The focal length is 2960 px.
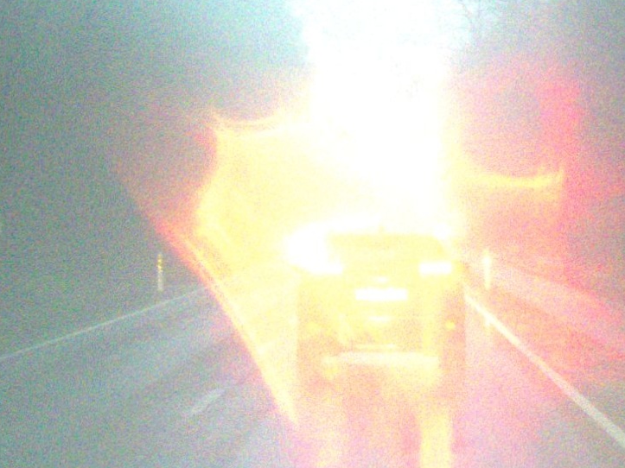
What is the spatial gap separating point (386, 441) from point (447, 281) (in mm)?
1701

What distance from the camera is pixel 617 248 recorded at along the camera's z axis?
27.0 metres

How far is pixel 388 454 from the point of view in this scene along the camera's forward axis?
2940cm

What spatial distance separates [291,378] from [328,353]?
0.46 metres

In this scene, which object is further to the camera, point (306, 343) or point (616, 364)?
point (306, 343)

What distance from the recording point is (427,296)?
96.5 ft

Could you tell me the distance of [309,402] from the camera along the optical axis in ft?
96.5

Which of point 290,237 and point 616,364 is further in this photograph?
point 290,237

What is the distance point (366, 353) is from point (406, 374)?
449mm

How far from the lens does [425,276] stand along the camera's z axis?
96.6 ft

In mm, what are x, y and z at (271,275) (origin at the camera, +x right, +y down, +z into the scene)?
(-416, 413, 29539)

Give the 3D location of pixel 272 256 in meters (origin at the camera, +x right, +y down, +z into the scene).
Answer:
(-0.39, 0.23, 29.45)

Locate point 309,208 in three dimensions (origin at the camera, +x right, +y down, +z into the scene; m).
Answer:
(-0.02, -0.25, 29.47)

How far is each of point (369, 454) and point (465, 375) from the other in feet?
4.08

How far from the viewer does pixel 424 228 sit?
29591 millimetres

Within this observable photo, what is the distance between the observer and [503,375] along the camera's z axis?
29.3 meters

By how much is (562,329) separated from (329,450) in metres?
2.61

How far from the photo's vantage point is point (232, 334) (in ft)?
96.7

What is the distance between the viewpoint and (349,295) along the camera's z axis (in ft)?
96.7

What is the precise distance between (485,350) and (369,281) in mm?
1346
